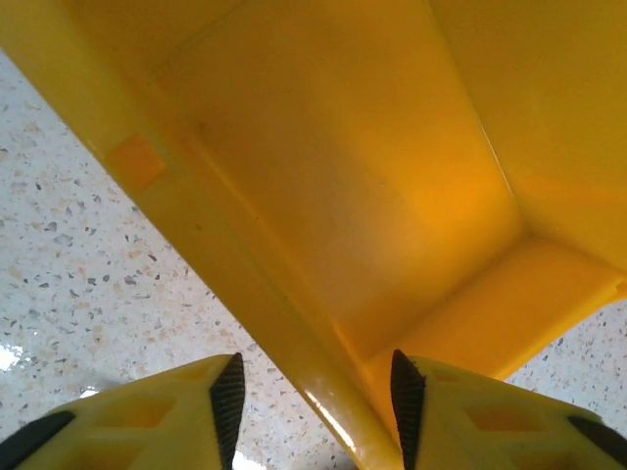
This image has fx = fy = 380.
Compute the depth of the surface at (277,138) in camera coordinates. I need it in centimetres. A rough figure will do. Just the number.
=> 14
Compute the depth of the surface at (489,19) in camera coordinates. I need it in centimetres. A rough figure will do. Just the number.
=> 13
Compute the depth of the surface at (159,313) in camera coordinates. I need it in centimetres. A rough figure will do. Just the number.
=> 14
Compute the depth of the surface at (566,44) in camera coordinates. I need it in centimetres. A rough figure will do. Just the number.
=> 11
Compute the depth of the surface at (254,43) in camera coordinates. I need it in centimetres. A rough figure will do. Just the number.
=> 13
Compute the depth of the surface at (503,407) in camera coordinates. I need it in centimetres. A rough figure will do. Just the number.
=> 7
